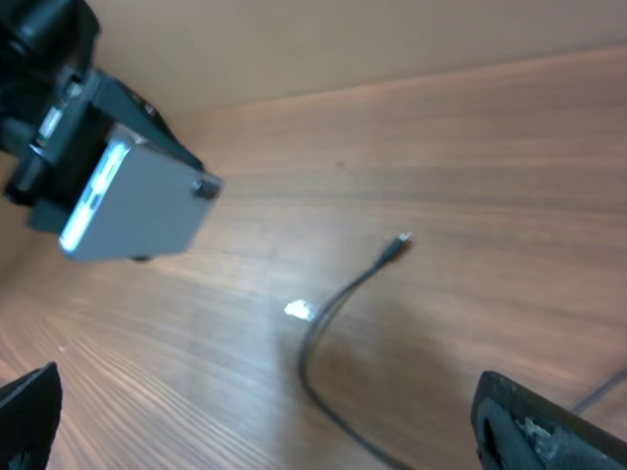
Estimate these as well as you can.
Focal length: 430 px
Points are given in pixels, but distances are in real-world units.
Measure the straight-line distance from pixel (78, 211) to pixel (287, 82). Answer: Approximately 58 cm.
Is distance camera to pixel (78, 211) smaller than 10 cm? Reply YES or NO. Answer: NO.
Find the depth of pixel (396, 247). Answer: Somewhere near 42 cm.
